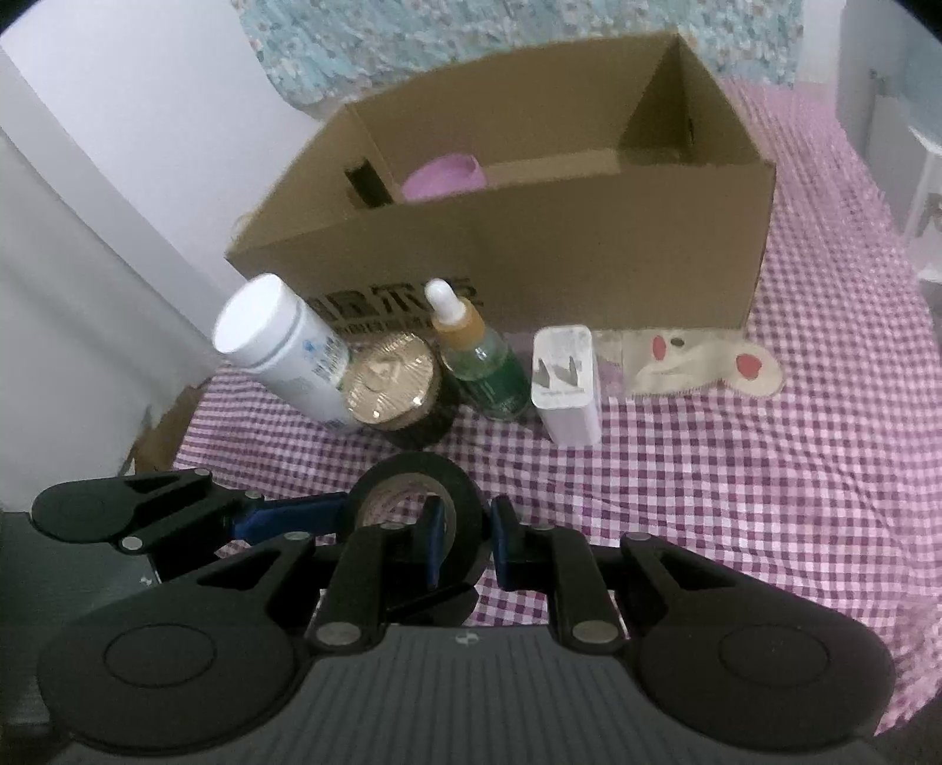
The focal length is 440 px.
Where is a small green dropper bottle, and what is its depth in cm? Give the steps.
Pixel: (478, 357)
Endpoints: (447, 367), (497, 332)
Apparent size = √((497 - 447)² + (367 - 332)²) = 61 px
Actual size ≈ 3.0 cm
Distance from the camera = focal length × actual size / apparent size = 440 × 3.0 / 61 = 21.6 cm
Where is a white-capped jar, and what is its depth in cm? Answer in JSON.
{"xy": [269, 333], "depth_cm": 20.8}
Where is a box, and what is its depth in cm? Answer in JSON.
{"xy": [623, 205], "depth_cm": 16.4}
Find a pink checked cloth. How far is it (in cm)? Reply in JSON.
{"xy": [812, 489], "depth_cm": 16.8}
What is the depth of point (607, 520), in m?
0.205
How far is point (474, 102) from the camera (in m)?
0.321
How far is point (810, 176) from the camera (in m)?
0.248
